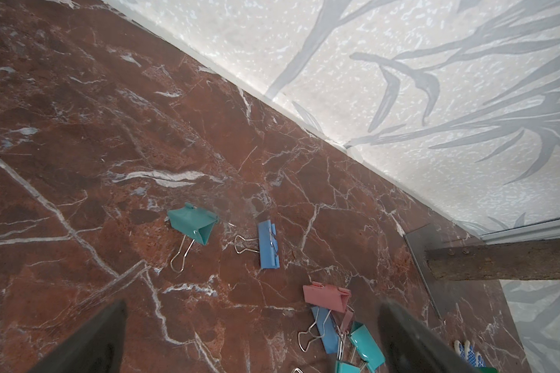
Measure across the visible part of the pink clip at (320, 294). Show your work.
Physical size ≈ 5.4 cm
Opposite edges: (302, 289), (348, 302)
Apparent size = √((348 − 302)² + (302 − 289)²) = 48 px
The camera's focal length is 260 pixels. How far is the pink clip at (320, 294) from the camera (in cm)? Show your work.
Distance = focal length × physical size ÷ apparent size = 260 × 5.4 ÷ 48 = 29.2 cm
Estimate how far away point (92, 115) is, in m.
0.270
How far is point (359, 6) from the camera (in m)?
0.343
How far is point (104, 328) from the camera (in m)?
0.082
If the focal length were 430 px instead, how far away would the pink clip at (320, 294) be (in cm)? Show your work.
Distance = focal length × physical size ÷ apparent size = 430 × 5.4 ÷ 48 = 48.4 cm
